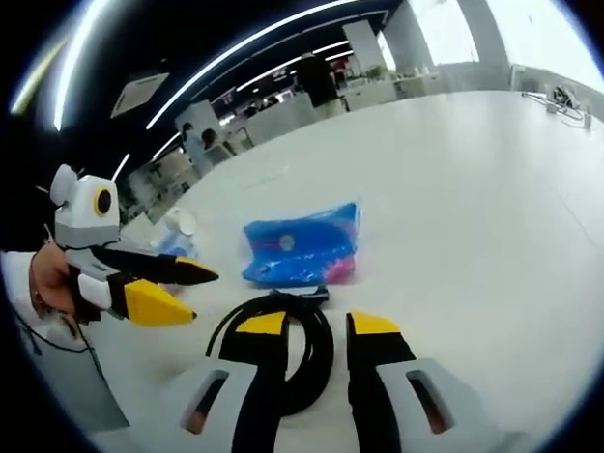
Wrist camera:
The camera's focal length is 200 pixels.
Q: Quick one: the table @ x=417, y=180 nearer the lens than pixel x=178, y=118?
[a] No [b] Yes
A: b
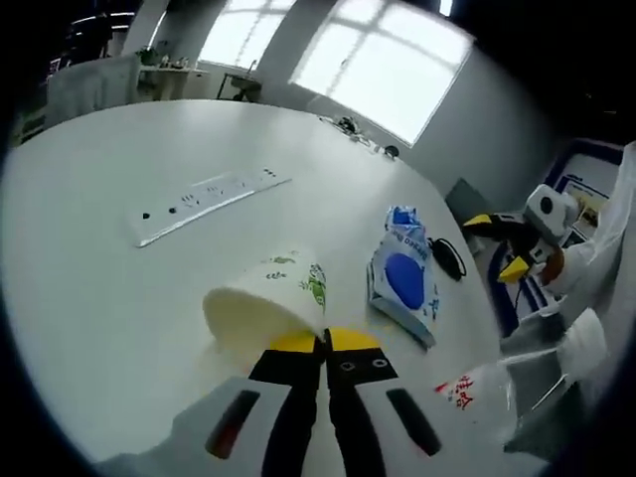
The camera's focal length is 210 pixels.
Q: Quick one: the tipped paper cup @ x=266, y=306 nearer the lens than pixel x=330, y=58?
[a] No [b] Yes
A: b
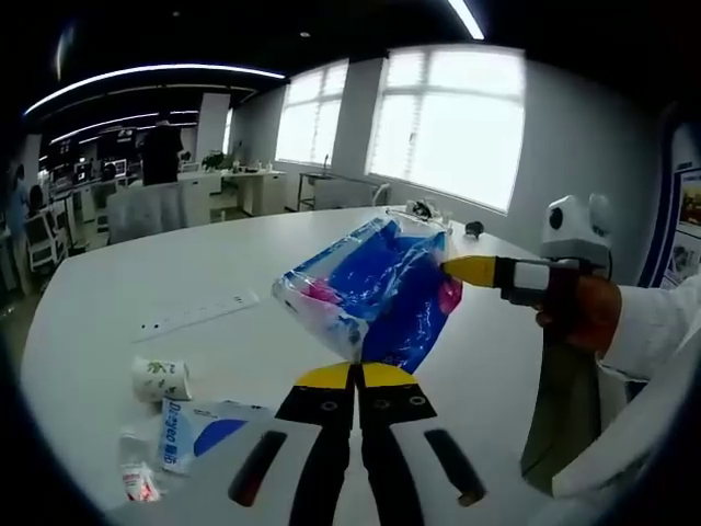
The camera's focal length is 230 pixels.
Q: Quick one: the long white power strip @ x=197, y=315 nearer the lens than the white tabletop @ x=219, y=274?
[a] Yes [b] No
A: a
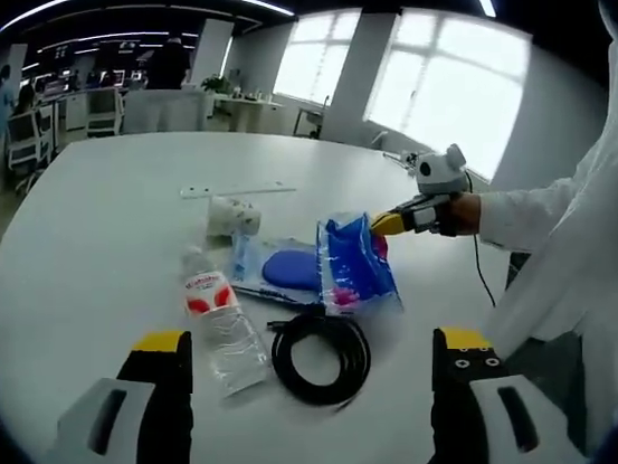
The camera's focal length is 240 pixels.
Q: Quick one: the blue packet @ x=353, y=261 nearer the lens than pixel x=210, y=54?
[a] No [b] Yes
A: b
